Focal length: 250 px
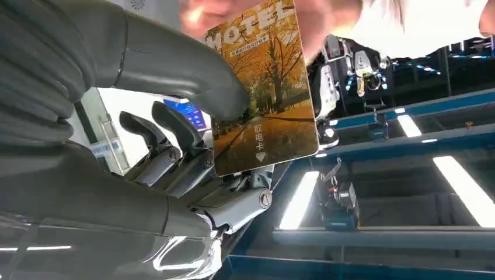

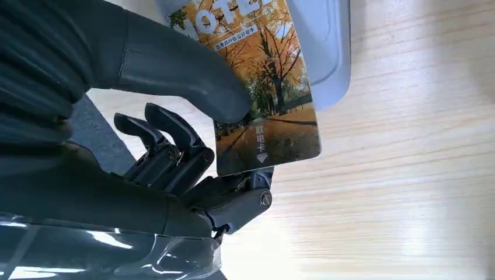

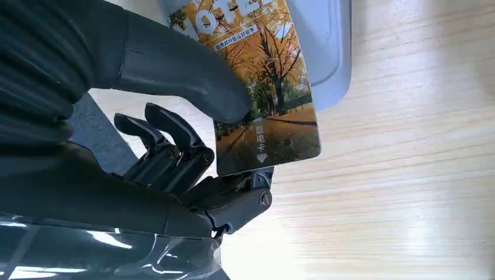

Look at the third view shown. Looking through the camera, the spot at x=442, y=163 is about 16 centimetres away.
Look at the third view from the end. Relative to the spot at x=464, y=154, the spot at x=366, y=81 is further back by 74 centimetres.
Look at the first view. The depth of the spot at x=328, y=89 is 186 centimetres.
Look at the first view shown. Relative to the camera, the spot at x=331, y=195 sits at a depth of 203 centimetres.
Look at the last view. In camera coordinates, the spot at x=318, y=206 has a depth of 21 centimetres.
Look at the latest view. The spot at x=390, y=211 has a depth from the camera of 20 centimetres.
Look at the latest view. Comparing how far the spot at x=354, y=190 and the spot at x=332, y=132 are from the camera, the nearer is the spot at x=332, y=132.
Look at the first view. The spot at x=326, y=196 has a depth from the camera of 205 centimetres.
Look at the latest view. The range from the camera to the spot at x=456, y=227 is 19 centimetres.
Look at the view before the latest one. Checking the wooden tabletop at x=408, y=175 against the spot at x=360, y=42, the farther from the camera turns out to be the wooden tabletop at x=408, y=175.
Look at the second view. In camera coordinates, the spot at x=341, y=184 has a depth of 19 centimetres.
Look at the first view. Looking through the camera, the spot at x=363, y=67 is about 363 centimetres away.
